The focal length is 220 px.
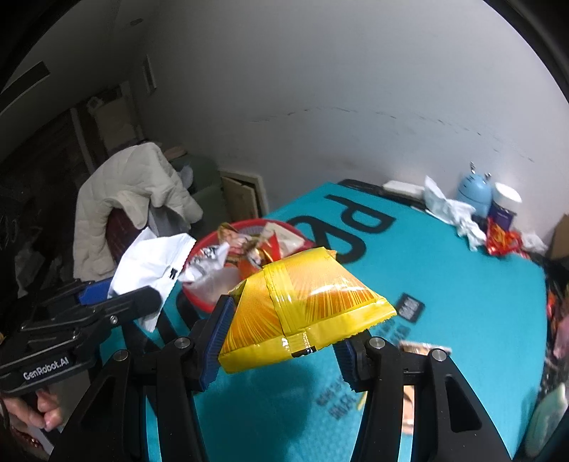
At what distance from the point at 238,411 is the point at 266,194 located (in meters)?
0.89

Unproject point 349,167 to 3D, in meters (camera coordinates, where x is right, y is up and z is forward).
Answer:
(0.199, 0.215, 0.580)

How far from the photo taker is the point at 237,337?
8.8cm

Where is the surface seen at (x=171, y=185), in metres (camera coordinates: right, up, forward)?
(-0.345, 0.183, 0.617)

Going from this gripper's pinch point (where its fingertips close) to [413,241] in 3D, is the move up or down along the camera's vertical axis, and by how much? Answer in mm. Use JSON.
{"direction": "up", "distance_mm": 38}

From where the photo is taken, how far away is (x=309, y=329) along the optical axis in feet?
0.26

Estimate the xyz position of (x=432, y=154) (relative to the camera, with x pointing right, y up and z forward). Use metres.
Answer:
(0.344, 0.200, 0.379)

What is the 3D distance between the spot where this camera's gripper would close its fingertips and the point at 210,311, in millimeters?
129

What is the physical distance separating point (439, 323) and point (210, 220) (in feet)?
3.62

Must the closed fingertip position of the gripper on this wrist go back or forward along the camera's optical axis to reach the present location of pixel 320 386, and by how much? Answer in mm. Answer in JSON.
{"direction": "forward", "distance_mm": 61}

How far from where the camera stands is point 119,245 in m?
0.67

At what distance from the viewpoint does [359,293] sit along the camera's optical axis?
0.272 ft

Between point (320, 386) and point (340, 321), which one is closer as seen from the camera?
point (340, 321)

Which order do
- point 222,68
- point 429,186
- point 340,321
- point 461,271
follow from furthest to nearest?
point 222,68
point 429,186
point 461,271
point 340,321

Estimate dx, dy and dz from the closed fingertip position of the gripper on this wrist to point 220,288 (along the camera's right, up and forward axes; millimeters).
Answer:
(-70, -16, 115)

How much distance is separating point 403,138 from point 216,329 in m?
0.54

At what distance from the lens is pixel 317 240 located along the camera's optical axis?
0.38 meters

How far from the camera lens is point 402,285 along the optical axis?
269 millimetres

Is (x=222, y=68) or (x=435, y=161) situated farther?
(x=222, y=68)

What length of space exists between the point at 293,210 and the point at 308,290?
388 mm

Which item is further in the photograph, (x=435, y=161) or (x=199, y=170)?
(x=199, y=170)

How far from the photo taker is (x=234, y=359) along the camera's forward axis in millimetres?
83

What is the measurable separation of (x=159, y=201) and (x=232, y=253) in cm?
44.5

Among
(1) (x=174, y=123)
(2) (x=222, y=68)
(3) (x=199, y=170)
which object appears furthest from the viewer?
(1) (x=174, y=123)

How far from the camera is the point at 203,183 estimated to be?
3.718ft

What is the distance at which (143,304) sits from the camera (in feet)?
0.39

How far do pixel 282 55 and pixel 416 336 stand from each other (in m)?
0.76
